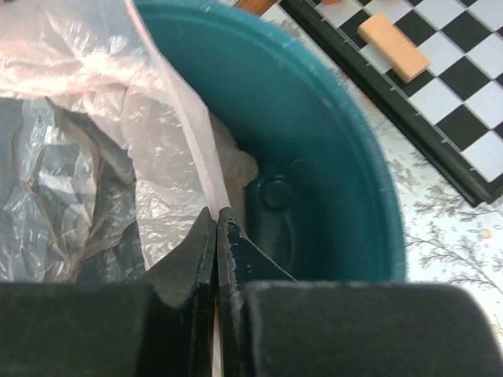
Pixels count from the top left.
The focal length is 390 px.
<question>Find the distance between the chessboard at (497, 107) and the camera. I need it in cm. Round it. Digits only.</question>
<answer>37</answer>
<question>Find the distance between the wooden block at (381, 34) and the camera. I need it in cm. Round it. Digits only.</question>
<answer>39</answer>
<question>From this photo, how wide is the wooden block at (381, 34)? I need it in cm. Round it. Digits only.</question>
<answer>3</answer>
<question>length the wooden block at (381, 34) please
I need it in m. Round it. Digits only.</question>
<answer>0.08</answer>
